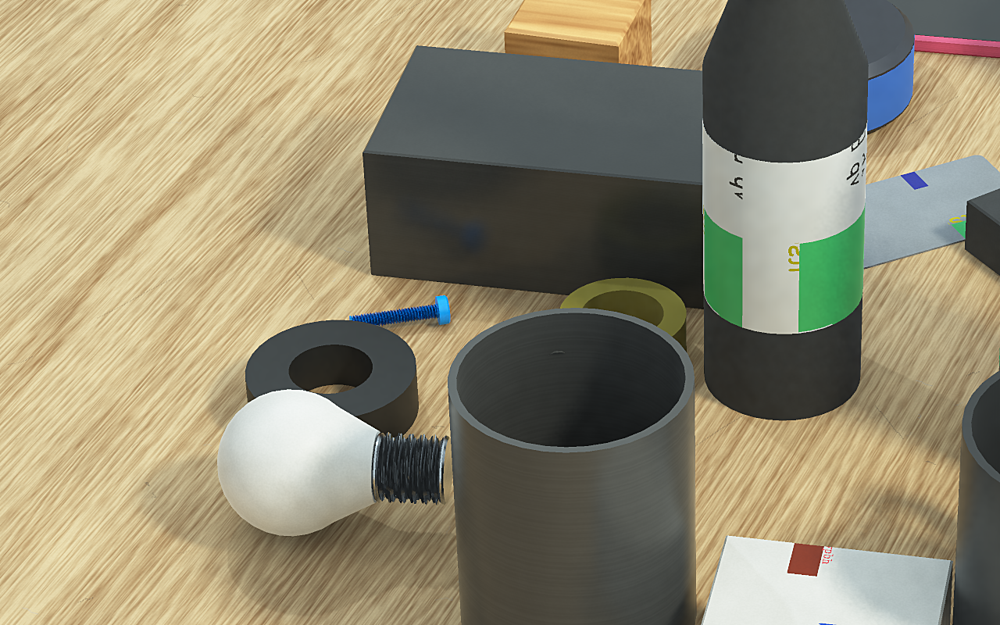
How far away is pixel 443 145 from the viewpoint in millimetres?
1383

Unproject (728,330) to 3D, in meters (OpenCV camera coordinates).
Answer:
(0.085, 0.007, 1.313)

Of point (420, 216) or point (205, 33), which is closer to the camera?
point (420, 216)

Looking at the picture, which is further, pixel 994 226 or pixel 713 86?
pixel 994 226

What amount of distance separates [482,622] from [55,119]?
0.417 metres

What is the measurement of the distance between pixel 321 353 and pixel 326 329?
1.2 centimetres

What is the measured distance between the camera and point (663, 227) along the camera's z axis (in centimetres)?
136.9

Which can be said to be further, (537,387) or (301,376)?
(301,376)

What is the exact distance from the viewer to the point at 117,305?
1405mm

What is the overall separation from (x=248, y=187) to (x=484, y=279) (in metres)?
0.129

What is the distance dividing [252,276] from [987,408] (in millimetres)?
368

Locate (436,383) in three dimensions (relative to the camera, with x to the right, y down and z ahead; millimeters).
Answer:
(-25, 28, 1353)

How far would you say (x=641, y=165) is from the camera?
4.481ft

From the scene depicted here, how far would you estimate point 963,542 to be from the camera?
1.154m

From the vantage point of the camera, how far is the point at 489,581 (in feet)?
3.906

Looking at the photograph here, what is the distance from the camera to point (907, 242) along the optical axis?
1420 millimetres

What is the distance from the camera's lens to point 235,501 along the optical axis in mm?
1258
